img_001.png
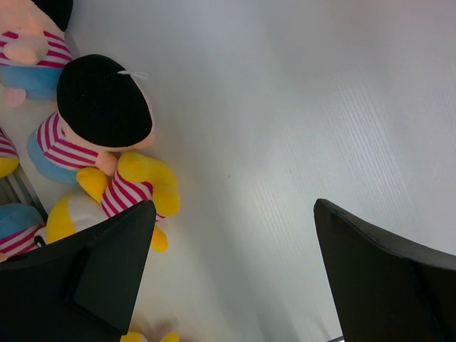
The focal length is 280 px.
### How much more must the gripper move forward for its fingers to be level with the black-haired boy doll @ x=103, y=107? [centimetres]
16.7 cm.

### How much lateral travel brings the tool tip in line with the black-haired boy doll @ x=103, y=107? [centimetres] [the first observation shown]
14.3 cm left.

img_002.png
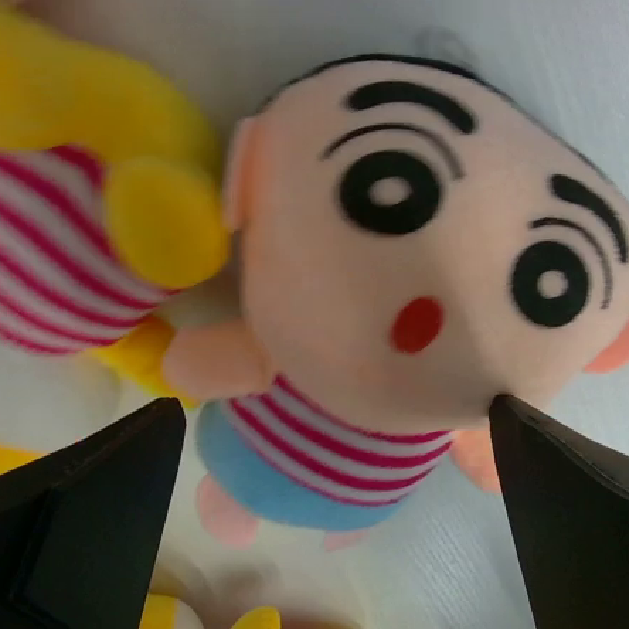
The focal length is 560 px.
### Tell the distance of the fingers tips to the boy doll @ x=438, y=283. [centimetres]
4.6 cm.

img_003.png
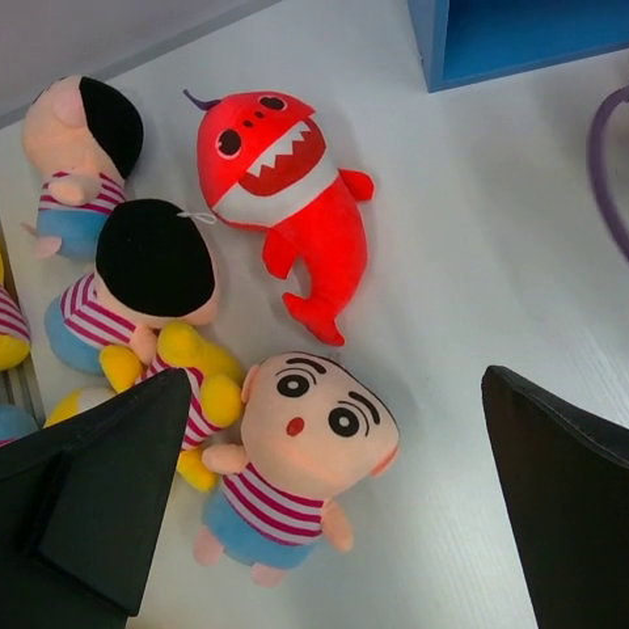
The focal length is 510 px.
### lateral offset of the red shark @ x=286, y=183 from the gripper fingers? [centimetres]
3.9 cm left.

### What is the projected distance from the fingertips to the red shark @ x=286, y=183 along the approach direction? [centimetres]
26.1 cm.

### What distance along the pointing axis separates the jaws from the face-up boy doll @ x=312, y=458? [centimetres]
7.1 cm.

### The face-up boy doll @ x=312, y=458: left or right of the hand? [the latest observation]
Left.

